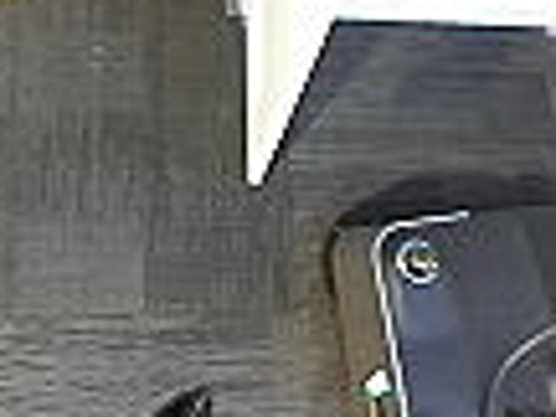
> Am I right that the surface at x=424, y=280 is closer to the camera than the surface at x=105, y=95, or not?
yes
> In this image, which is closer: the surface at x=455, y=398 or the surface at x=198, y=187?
the surface at x=455, y=398
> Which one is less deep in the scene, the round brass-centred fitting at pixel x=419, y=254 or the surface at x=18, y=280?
the round brass-centred fitting at pixel x=419, y=254
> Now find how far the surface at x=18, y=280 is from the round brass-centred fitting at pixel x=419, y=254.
63.9 centimetres
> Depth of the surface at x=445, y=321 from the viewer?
57.7 centimetres
